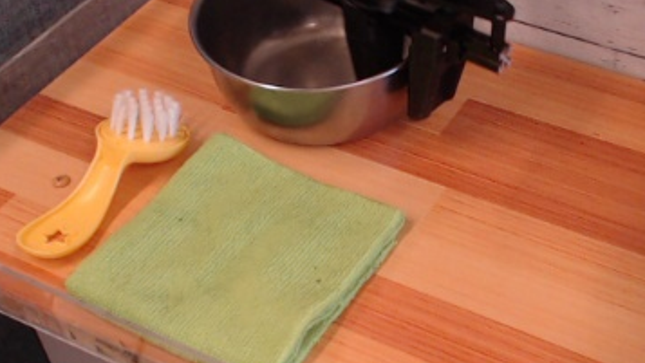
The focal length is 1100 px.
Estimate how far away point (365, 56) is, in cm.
50.1
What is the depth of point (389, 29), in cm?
50.8
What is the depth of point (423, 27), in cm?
47.5
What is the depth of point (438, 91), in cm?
48.8
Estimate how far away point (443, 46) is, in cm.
46.8
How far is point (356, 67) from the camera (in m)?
0.507
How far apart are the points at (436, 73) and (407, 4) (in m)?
0.035
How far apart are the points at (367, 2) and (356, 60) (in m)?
0.030
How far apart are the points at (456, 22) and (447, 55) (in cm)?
1.5
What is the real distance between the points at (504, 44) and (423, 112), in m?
0.054
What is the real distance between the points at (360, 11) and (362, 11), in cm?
0.1
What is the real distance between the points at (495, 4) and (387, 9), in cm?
5.5
